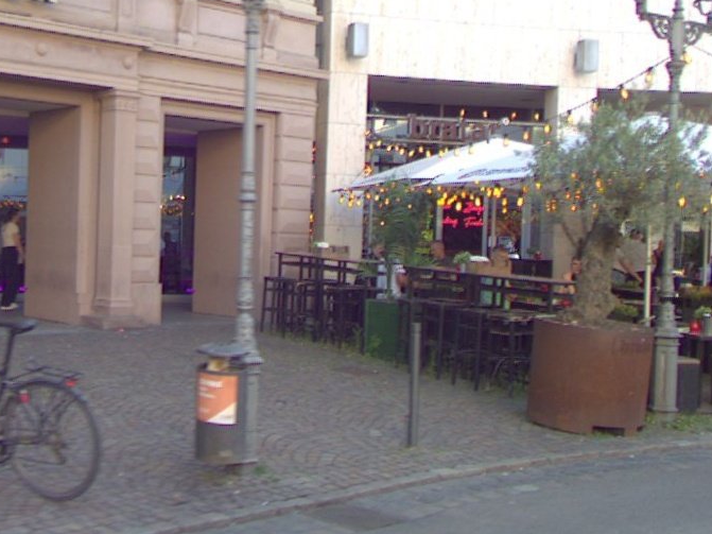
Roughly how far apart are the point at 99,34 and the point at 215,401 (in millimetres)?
8664

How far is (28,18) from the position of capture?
1310 centimetres

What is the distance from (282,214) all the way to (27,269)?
4.25 metres

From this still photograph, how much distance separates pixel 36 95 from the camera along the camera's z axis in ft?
45.9

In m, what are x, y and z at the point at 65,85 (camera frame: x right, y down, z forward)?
(-4.05, -2.46, 14.38)

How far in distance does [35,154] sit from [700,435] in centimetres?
1000

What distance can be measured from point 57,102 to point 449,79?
26.6 ft

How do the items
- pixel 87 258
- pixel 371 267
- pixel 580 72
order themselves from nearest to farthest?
pixel 371 267 → pixel 87 258 → pixel 580 72

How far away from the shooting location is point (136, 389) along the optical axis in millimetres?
9813

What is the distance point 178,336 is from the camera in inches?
551

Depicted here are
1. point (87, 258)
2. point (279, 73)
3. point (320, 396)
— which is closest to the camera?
point (320, 396)

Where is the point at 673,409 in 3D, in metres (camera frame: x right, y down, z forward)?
(2.79, 1.24, 10.55)

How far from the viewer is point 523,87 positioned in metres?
21.4

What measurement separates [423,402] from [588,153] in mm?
2597

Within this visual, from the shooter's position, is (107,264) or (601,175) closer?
(601,175)

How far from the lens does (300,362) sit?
40.2ft

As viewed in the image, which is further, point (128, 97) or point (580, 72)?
point (580, 72)

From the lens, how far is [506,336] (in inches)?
470

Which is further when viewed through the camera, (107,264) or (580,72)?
(580,72)

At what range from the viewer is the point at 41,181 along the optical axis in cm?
1538

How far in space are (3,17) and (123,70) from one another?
6.77 ft

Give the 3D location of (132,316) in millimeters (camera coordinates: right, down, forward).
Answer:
(-3116, 689, 14606)

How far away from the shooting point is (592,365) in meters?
9.56
